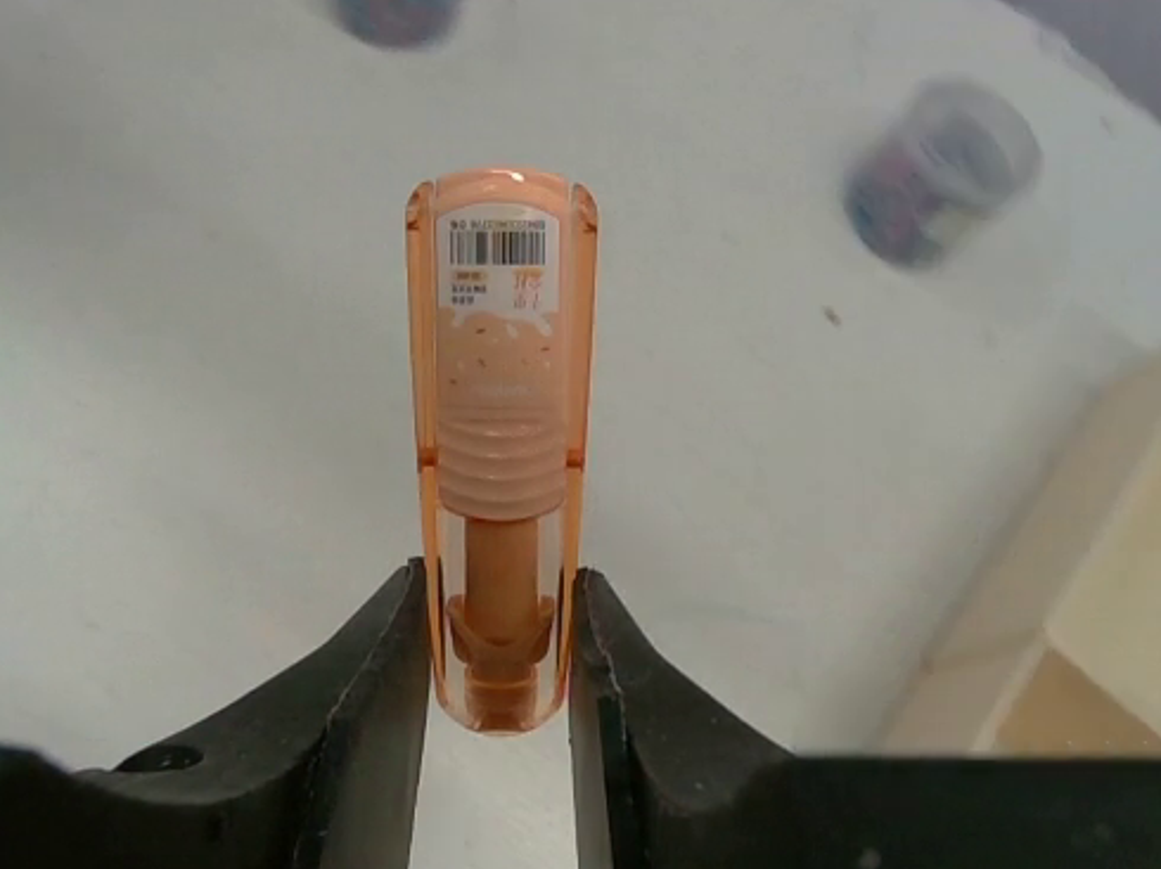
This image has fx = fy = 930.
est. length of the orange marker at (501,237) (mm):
83
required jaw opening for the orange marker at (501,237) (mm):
24
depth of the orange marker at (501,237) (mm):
124
